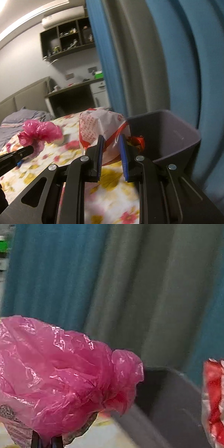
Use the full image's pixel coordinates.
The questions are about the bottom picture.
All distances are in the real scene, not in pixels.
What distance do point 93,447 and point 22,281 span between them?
39.28 inches

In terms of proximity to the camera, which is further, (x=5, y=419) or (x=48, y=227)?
(x=48, y=227)

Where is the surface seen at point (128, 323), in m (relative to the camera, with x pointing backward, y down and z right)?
(-0.567, -0.031, 0.041)

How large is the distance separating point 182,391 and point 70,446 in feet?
1.07

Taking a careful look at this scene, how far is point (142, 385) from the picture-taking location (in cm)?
49.1

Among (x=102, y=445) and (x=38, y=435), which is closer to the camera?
(x=38, y=435)

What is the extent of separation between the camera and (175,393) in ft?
1.70

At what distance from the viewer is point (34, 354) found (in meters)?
0.10

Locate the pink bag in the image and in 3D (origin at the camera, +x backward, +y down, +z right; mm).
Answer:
(53, 382), at (-95, 20, -25)

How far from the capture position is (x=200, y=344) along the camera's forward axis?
496mm

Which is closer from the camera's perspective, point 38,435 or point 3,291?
point 38,435

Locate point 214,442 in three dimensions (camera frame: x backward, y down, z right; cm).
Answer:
(-16.5, 8.1, 9.1)

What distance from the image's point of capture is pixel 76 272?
0.67 meters

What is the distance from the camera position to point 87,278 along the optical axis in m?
0.62

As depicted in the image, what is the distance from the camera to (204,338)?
481 millimetres

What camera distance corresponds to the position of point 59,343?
4.32 inches

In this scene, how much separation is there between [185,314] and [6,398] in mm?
465

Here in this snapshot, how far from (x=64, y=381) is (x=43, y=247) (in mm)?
925
